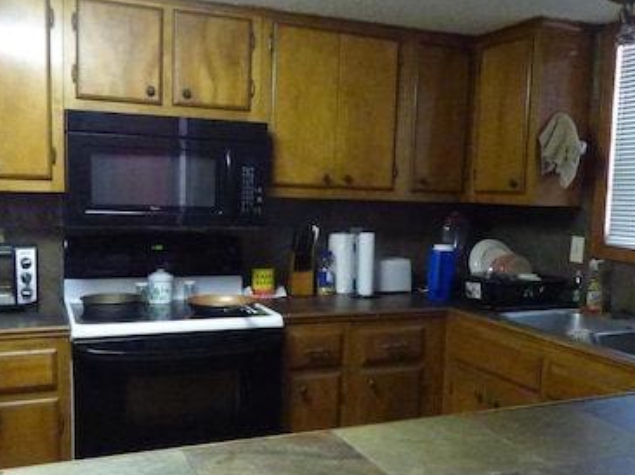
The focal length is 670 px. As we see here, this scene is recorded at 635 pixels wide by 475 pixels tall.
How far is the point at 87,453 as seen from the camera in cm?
230

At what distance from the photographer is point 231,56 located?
283cm

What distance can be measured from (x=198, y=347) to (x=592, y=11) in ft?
6.82

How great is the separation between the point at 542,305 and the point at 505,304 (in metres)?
0.20

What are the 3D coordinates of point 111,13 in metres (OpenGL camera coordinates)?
(-0.79, 0.87, -2.63)

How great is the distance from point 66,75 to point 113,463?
1865mm

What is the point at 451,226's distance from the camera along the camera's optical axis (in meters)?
3.58

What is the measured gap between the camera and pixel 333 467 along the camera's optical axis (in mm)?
1136

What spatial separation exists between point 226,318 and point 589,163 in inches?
69.7

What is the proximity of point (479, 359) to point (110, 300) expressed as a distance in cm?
153

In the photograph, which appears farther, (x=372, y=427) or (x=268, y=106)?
(x=268, y=106)

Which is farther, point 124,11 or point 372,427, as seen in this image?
point 124,11

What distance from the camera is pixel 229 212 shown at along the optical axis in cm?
279

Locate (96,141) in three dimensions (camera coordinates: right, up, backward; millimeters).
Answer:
(-839, 362, -2555)

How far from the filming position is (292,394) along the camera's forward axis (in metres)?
2.71

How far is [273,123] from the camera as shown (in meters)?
2.93

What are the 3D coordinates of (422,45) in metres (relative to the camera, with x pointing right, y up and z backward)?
(0.49, 0.90, -3.18)

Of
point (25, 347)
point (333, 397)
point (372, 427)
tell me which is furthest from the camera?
point (333, 397)

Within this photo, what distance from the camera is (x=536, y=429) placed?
1.34 m

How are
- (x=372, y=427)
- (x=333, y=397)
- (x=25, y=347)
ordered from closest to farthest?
(x=372, y=427)
(x=25, y=347)
(x=333, y=397)

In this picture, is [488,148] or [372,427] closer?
[372,427]

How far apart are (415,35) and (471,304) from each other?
1.28 m

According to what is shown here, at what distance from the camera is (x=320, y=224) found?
3405 mm
